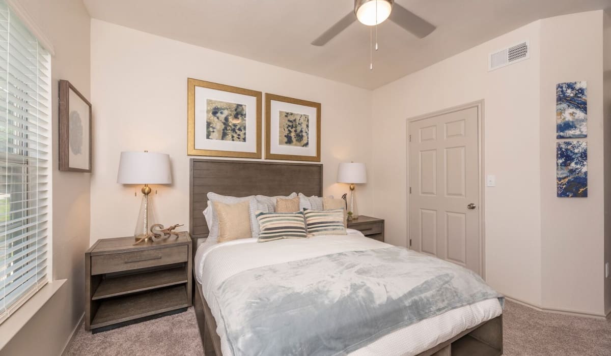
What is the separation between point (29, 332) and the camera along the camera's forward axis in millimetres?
1336

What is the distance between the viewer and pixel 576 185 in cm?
231

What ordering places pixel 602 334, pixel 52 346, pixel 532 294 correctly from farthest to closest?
pixel 532 294, pixel 602 334, pixel 52 346

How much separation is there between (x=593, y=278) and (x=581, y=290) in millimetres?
143

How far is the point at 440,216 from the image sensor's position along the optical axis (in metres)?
3.29

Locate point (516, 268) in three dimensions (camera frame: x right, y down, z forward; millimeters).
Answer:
(2094, 897, 2596)

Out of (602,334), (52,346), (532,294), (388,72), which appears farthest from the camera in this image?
(388,72)

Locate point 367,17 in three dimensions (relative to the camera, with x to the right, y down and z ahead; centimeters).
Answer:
(41, -106, 172)

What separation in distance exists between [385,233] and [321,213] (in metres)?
1.77

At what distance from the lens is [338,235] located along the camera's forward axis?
2.55 meters

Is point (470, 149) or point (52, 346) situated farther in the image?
point (470, 149)

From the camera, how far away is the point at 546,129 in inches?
95.4

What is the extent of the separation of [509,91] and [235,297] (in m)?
3.13

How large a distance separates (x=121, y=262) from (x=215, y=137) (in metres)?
1.49

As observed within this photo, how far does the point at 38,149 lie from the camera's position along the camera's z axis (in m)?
1.57

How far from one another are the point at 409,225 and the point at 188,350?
296 centimetres

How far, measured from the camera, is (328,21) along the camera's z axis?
2428 mm

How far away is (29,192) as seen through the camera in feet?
4.90

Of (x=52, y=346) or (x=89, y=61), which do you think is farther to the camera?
(x=89, y=61)

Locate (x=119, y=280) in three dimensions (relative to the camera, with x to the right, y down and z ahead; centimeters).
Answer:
(-167, 93, 235)

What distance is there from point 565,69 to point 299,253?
2890 millimetres

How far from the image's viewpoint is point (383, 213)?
13.1ft

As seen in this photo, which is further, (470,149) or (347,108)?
(347,108)
